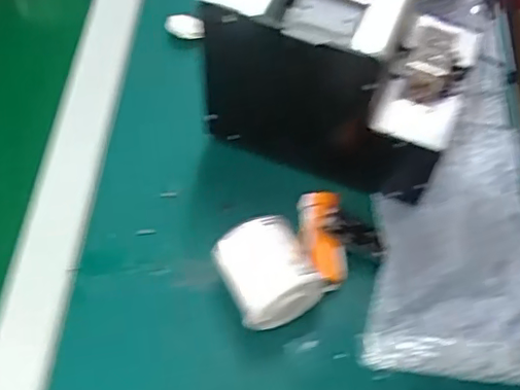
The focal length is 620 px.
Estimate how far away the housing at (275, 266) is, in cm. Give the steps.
Edge pixels: (244, 222), (292, 321)
True size: about 7.6 cm
Size in pixels = sqrt((292 - 244)^2 + (321 - 222)^2) = 110 px
Depth = focal length * true size / size in pixels = 620 * 7.6 / 110 = 42.8 cm
